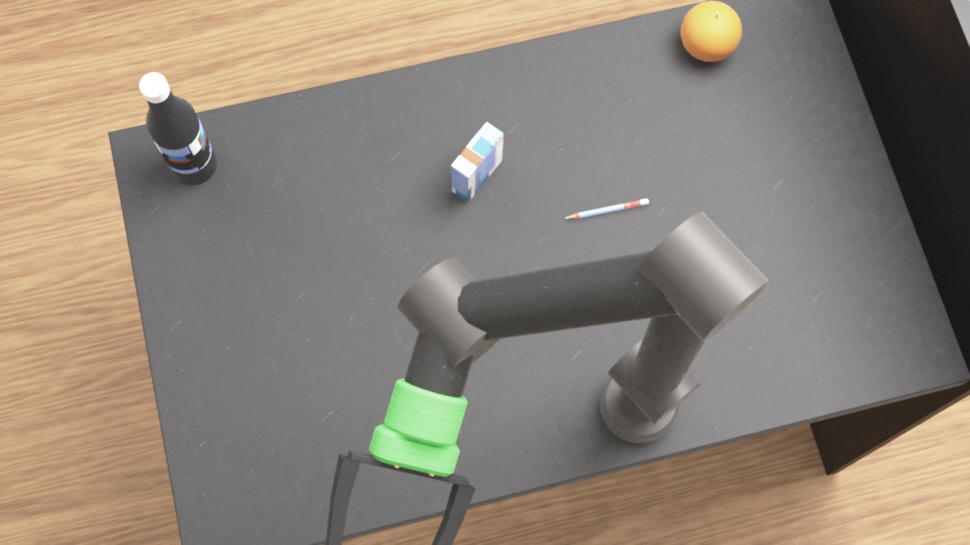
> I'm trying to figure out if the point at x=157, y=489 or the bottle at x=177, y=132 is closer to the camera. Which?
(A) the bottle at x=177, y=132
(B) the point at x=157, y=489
A
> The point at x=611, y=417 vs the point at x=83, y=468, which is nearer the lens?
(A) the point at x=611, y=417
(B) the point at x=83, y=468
A
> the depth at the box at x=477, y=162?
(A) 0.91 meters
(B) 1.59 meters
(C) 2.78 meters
B
